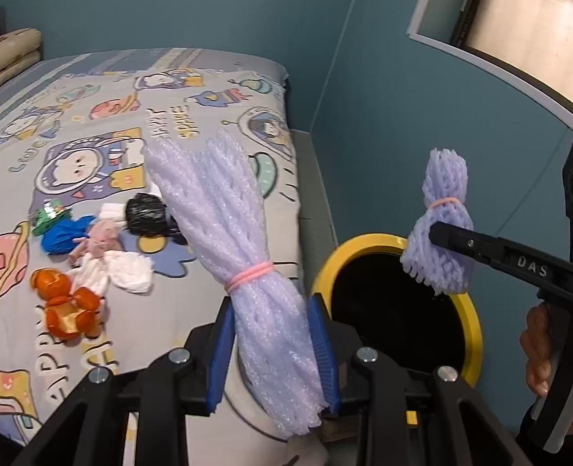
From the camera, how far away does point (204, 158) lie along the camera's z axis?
4.79 inches

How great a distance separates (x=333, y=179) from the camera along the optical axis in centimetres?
128.8

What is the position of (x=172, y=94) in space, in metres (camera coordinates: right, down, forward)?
(-0.352, -0.437, 0.720)

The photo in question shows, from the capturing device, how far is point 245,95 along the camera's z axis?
80.9cm

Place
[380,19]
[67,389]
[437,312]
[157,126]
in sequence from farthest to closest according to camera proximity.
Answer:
[380,19], [157,126], [437,312], [67,389]

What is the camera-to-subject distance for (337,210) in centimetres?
119.2

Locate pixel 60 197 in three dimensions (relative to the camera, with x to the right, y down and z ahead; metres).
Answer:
(-0.412, -0.068, 0.369)

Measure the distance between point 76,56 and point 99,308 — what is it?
1817 millimetres

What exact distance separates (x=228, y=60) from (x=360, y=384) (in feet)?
4.72

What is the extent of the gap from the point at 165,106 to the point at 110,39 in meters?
1.26

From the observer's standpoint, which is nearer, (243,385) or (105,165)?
(243,385)

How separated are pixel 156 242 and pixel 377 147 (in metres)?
0.81

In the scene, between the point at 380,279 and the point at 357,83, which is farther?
the point at 357,83

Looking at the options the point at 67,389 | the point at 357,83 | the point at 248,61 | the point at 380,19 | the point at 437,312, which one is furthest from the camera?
the point at 248,61

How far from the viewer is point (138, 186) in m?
0.43

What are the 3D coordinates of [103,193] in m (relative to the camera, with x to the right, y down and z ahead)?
(-0.323, -0.071, 0.401)

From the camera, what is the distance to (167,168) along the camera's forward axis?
108 millimetres

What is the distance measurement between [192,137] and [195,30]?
4.047 feet

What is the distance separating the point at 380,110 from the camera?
88.8 cm

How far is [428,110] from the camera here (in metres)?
0.62

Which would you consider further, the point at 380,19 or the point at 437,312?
the point at 380,19

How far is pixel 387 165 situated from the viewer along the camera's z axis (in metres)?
0.83

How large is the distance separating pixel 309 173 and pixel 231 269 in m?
1.40
